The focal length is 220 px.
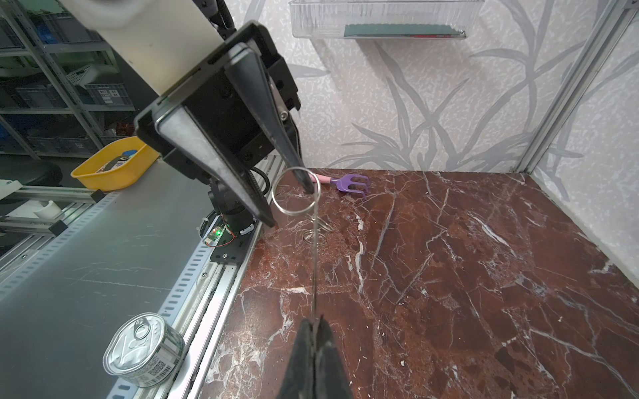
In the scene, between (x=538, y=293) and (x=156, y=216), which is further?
(x=156, y=216)

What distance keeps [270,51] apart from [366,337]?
15.08 inches

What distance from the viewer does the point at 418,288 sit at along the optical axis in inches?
16.29

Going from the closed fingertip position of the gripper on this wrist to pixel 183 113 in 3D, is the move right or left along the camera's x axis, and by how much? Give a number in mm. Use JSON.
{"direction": "left", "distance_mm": 70}

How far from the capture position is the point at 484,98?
0.594 meters

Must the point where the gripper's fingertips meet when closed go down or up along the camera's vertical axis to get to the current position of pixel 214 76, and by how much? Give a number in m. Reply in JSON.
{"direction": "up", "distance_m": 0.119}

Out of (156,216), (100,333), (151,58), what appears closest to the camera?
(151,58)

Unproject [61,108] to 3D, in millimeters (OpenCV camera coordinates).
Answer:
(-2394, -833, 2156)

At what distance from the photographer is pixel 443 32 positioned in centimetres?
43.7

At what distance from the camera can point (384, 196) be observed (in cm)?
60.2

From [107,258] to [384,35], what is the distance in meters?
0.742

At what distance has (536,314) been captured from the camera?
0.369 m

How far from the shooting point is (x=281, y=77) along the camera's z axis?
6.50 inches

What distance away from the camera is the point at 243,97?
0.409 feet

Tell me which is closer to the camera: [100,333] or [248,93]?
[248,93]

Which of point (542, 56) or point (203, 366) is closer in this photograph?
point (203, 366)

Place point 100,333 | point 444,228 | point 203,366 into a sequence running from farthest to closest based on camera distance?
point 444,228 > point 100,333 > point 203,366

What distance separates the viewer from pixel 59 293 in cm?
44.7

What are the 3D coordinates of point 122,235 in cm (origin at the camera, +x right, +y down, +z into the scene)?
(-46.0, 8.0, 55.0)

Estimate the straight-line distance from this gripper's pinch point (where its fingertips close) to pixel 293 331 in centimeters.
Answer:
31.9

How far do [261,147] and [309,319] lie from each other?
0.313m

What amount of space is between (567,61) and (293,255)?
2.475 ft

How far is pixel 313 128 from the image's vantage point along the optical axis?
712mm

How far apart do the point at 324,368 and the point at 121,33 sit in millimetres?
158

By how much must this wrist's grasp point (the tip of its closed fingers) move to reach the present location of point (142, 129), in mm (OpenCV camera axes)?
(-104, -92, 45)

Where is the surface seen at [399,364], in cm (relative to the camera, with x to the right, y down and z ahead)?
(13.0, 22.6, 33.2)

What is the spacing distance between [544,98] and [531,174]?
19.9 centimetres
